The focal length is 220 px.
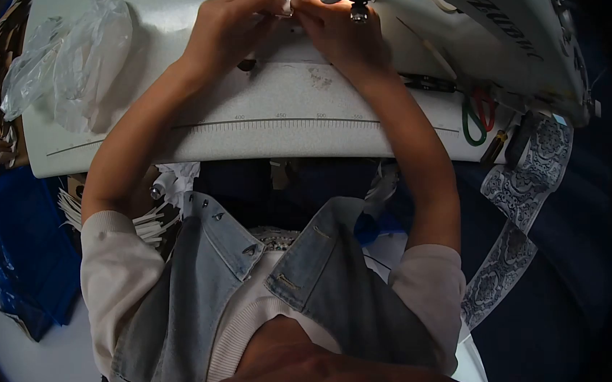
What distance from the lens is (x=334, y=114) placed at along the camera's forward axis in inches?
10.47

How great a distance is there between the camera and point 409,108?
8.73 inches

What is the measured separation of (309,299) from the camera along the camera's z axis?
20.8cm

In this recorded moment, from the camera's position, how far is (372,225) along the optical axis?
3.433ft

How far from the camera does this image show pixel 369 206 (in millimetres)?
972

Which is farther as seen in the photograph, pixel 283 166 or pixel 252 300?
pixel 283 166

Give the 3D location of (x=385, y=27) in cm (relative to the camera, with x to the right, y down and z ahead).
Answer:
(10.9, -21.2, 21.7)

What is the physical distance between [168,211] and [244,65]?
902 mm

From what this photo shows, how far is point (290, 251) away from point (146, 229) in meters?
0.780

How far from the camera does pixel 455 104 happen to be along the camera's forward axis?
279 mm

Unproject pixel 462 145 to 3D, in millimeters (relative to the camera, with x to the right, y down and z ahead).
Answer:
(278, -77, 314)

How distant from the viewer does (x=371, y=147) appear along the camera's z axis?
11.65 inches

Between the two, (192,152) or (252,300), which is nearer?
(252,300)

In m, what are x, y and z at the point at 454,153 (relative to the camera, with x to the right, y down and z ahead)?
(0.259, -0.063, 0.318)

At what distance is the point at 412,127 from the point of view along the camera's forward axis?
0.226 metres

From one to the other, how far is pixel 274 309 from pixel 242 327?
4.5 cm

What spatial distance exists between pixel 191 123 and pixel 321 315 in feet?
0.849

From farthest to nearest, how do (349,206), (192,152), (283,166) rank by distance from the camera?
(283,166) > (349,206) > (192,152)

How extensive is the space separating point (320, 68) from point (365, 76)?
62mm

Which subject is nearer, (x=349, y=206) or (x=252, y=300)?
(x=252, y=300)

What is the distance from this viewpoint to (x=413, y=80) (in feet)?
0.828

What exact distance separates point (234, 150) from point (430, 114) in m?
0.283

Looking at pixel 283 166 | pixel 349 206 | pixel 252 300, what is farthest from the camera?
pixel 283 166
